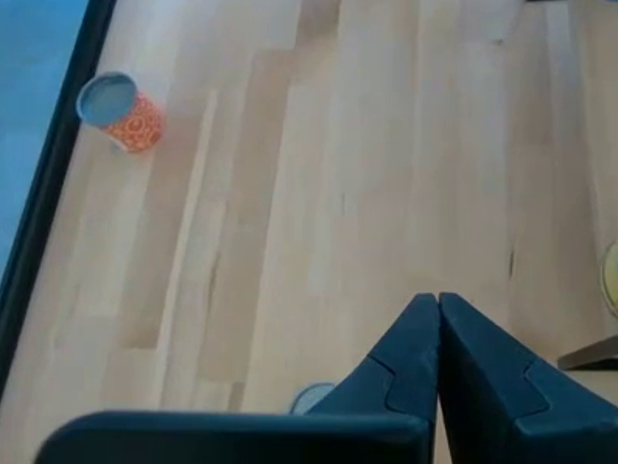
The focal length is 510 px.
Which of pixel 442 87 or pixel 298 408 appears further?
pixel 442 87

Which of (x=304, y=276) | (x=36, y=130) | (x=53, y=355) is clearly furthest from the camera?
(x=36, y=130)

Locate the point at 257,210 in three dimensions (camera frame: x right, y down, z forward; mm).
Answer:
(-50, -21, 529)

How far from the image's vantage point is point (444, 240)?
1.540ft

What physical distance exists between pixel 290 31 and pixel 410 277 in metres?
0.324

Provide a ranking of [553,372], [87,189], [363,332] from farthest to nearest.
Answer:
[87,189] → [363,332] → [553,372]

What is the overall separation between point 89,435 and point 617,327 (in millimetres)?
318

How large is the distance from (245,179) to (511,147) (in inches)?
10.88

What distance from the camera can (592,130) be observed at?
31.6cm

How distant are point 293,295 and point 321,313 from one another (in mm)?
33

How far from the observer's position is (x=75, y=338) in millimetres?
535

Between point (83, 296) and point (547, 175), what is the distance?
1.574ft

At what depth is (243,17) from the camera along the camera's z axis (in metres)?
0.615

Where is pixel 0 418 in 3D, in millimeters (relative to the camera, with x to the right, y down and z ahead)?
(-289, 177, 527)

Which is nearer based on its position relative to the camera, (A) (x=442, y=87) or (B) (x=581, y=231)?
(B) (x=581, y=231)

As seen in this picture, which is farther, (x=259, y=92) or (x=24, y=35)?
(x=24, y=35)

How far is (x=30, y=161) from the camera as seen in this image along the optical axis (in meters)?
1.813

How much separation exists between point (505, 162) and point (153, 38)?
0.442m

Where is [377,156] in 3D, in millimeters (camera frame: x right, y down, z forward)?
(72, -78, 515)

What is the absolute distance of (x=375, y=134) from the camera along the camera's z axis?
523mm

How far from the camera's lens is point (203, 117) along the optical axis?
583 mm

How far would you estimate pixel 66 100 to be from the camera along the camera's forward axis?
0.617m

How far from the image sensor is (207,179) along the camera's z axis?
55.5 cm
